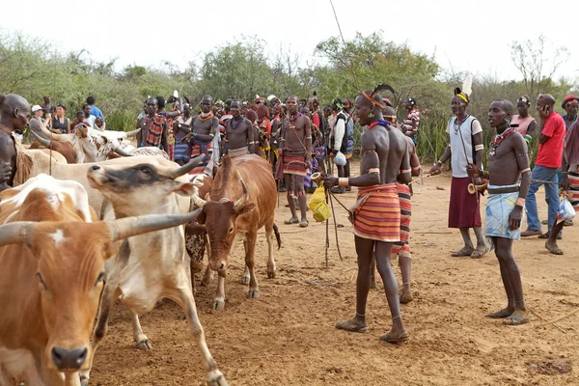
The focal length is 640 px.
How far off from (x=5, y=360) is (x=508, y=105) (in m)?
5.35

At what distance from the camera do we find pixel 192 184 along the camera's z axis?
5.20 m

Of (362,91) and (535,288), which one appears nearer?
(362,91)

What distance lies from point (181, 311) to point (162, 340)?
909 millimetres

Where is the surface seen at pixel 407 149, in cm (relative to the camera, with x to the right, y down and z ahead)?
(116, -43, 625)

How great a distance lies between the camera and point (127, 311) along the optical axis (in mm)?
6957

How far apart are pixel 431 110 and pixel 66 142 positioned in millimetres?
14712

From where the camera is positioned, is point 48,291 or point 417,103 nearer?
point 48,291

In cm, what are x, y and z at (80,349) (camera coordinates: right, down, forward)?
(-102, 77, 312)

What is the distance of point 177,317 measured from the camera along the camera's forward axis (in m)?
6.72

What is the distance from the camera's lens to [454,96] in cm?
859

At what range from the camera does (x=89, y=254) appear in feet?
10.8

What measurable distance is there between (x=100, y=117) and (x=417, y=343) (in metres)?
14.9

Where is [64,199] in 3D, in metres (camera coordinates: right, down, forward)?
(-1.65, 0.05, 4.67)

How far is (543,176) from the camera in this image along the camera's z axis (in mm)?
10273

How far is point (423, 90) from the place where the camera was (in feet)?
72.5

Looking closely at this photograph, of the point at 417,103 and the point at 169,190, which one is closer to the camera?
the point at 169,190

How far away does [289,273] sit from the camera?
27.8 feet

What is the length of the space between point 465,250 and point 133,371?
559 cm

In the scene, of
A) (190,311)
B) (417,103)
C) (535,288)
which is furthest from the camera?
(417,103)

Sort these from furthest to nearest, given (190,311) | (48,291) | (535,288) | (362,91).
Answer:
(535,288)
(362,91)
(190,311)
(48,291)

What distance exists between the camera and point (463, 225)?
30.0ft

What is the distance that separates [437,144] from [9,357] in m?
16.1
